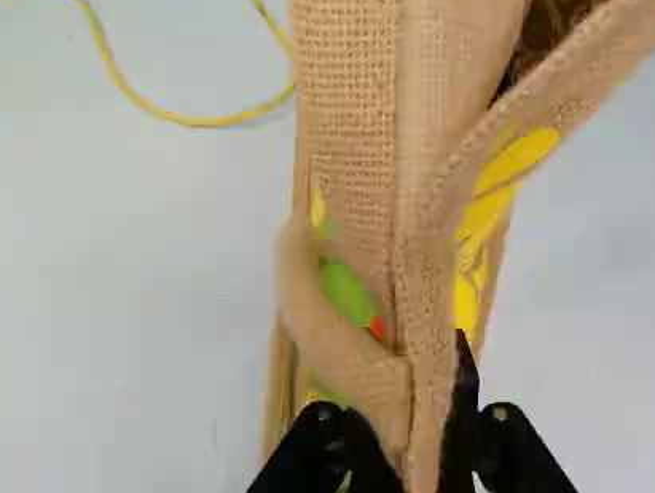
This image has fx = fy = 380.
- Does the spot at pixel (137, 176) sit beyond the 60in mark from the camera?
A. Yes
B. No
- B.
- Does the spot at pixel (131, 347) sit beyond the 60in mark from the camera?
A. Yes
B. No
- B.
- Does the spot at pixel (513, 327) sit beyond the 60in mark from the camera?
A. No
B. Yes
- A.
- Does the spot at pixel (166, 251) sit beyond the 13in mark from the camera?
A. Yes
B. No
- A.
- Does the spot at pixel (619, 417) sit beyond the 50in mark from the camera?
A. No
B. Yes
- A.
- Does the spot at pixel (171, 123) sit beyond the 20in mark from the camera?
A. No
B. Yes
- B.
